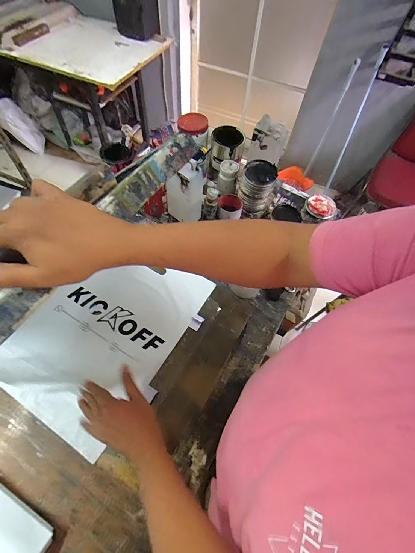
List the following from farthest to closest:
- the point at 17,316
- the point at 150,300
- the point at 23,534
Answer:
the point at 150,300, the point at 23,534, the point at 17,316

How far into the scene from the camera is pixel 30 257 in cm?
26.0

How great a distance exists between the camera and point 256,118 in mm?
2248

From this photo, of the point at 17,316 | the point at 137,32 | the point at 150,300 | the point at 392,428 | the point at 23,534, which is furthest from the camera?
the point at 137,32

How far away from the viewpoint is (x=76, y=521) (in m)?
0.502

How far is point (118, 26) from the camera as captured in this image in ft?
5.618

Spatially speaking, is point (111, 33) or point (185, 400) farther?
point (111, 33)

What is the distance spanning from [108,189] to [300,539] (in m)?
0.397

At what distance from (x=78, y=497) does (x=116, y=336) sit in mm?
326

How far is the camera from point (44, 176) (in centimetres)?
219.8

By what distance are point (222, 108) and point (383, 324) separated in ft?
8.206

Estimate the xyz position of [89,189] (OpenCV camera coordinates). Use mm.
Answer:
(-148, -109, 331)

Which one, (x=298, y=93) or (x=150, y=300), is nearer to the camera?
(x=150, y=300)

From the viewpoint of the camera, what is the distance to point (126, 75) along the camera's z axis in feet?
4.928

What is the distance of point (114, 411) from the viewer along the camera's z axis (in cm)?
43.9

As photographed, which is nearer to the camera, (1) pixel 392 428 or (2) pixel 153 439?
(1) pixel 392 428

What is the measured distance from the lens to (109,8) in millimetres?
1734

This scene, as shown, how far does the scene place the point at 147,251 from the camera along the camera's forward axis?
0.294 meters

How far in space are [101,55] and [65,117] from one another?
538 mm

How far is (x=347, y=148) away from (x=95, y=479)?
2.257 m

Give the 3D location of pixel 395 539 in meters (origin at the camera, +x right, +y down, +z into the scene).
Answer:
(0.104, 0.145, 0.145)

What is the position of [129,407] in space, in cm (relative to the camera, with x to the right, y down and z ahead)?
(-13.7, 22.9, 45.9)

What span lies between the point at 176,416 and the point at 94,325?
1.010 feet
